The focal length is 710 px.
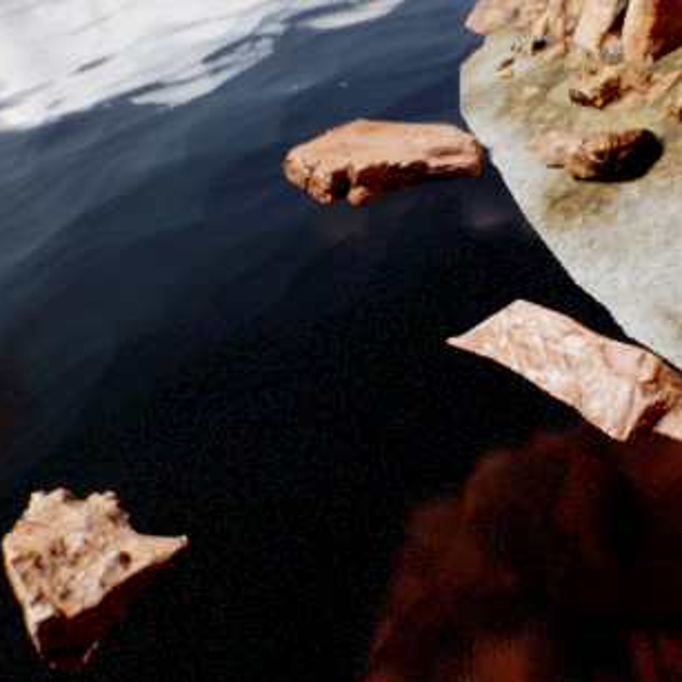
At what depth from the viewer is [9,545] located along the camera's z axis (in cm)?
1012

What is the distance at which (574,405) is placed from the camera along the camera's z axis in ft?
33.1

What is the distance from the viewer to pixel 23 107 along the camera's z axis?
30.1 m

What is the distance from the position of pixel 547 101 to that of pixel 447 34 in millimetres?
9693

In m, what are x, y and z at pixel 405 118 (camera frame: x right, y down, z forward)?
(1.86, -6.35, 19.66)

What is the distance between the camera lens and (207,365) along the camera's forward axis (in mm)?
13119

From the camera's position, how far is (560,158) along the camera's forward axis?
14.5 meters

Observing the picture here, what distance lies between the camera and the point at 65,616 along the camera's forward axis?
30.3 feet

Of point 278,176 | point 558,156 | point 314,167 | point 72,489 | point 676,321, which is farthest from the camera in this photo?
point 278,176

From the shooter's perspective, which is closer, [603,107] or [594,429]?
[594,429]

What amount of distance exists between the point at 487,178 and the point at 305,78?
11.3 meters

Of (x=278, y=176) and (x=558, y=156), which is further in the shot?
(x=278, y=176)

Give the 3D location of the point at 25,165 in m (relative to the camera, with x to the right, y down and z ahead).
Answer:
(-10.38, -5.92, 24.24)

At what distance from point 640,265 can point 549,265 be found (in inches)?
69.1

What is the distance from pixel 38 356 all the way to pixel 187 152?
30.2ft

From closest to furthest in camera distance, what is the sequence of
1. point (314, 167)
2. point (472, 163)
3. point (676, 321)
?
1. point (676, 321)
2. point (472, 163)
3. point (314, 167)

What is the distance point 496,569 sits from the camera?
8.55 m

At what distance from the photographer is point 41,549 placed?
1000 cm

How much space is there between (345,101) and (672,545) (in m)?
17.3

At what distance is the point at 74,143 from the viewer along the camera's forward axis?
81.6 feet

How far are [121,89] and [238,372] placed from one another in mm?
20556

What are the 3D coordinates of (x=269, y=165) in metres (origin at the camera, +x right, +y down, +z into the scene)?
(-1.90, -4.86, 19.39)

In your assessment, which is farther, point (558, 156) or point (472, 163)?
point (472, 163)
